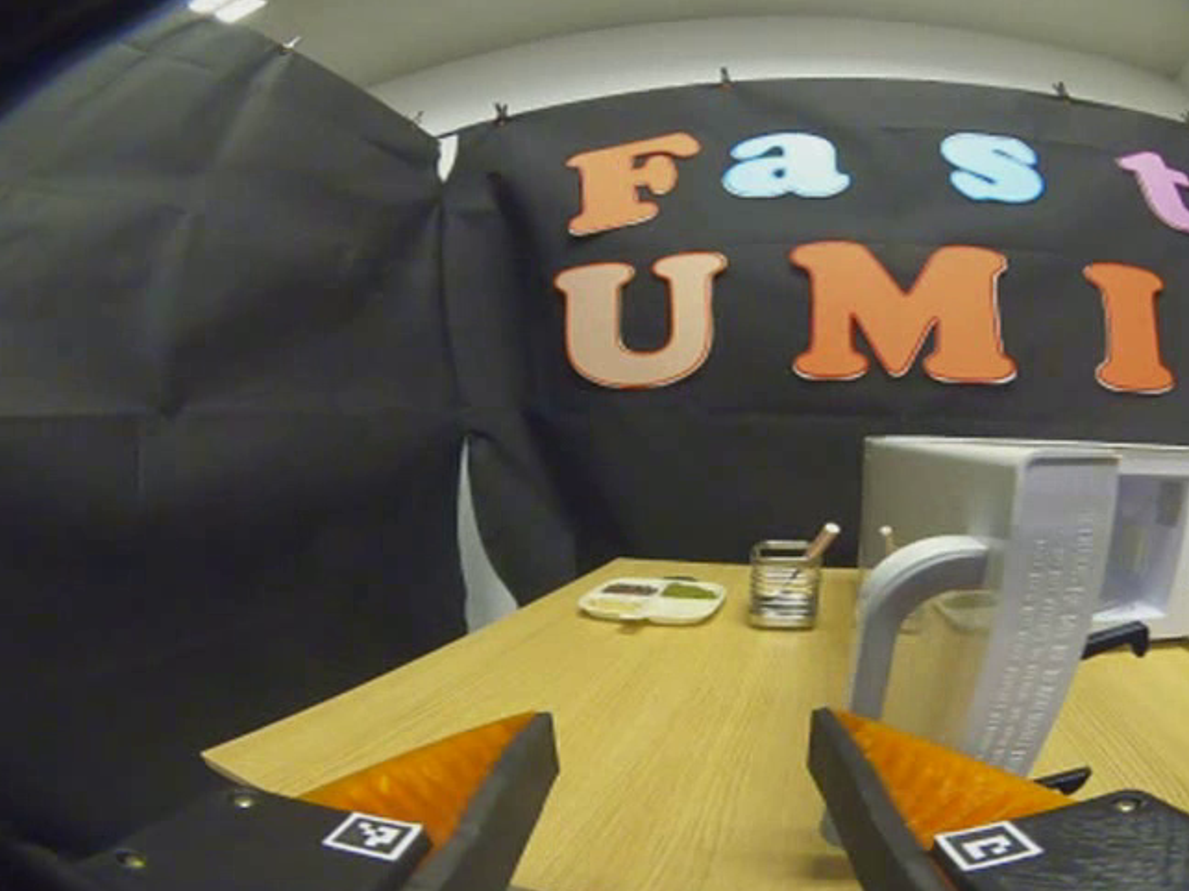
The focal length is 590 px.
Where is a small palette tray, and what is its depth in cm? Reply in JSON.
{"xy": [653, 599], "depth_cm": 73.9}
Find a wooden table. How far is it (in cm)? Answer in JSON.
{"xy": [642, 740], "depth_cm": 40.8}
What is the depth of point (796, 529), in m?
1.03
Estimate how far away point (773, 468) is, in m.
1.02
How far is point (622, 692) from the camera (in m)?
0.49
